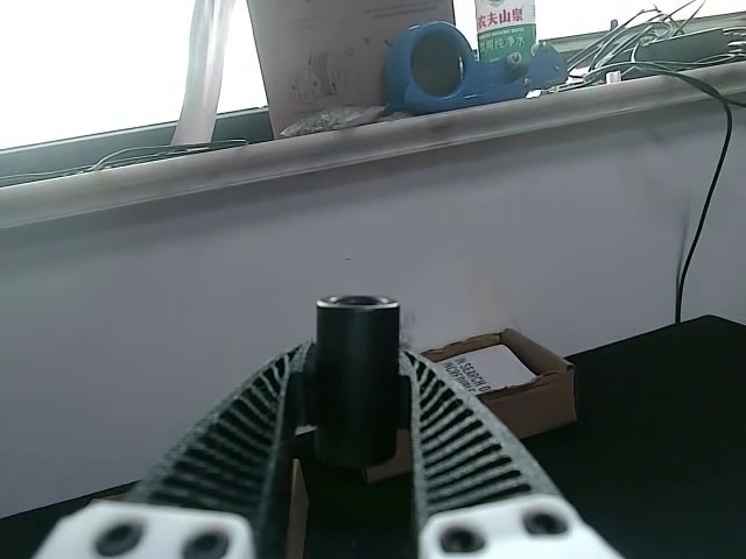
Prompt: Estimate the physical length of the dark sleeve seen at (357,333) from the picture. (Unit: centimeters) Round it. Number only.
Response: 4

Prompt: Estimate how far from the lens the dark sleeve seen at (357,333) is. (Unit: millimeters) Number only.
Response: 122

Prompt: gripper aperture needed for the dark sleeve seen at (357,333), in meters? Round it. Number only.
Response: 0.02

